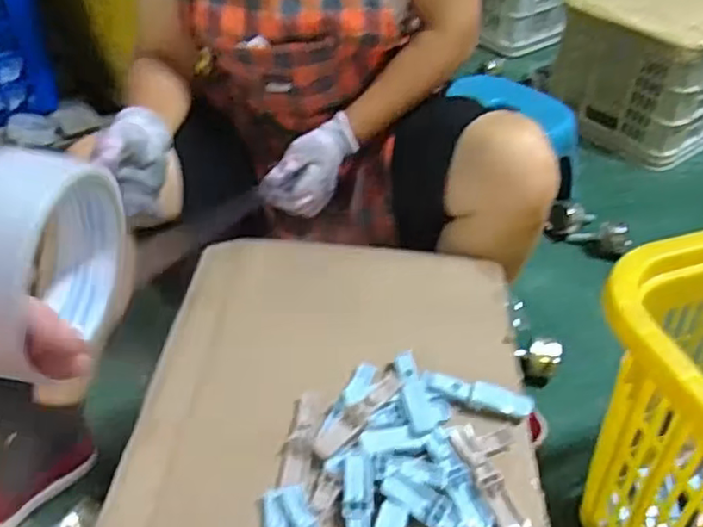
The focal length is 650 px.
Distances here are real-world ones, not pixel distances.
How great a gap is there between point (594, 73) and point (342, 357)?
4.123 ft

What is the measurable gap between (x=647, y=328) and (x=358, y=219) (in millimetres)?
451

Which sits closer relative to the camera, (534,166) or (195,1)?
(534,166)

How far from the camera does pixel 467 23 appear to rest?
2.654 feet

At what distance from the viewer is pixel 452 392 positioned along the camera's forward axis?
0.59 metres

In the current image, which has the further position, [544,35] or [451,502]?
[544,35]

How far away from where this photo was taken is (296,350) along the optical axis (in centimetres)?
68.6

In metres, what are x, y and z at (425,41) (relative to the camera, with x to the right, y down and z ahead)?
(0.093, -0.279, 0.818)

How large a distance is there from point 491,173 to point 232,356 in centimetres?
34.8

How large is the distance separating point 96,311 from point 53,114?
4.132 ft

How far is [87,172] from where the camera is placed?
0.811ft

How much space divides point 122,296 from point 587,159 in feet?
4.38

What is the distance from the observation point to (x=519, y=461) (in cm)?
55.8

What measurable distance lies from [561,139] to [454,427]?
89.2 centimetres

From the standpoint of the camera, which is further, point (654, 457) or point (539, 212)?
point (539, 212)

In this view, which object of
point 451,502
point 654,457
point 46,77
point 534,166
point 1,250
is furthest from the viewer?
point 46,77

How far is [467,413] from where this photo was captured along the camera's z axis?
1.930 ft

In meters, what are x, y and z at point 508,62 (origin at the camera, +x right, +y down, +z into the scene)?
(0.482, -0.617, 1.999)

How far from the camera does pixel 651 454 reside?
2.125ft

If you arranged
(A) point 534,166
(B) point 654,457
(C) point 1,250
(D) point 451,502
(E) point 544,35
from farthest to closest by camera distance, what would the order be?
(E) point 544,35, (A) point 534,166, (B) point 654,457, (D) point 451,502, (C) point 1,250

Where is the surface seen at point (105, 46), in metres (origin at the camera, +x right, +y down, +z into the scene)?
(-0.521, -0.459, 1.362)

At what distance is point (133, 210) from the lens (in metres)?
0.63

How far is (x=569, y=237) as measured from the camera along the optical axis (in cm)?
130.1
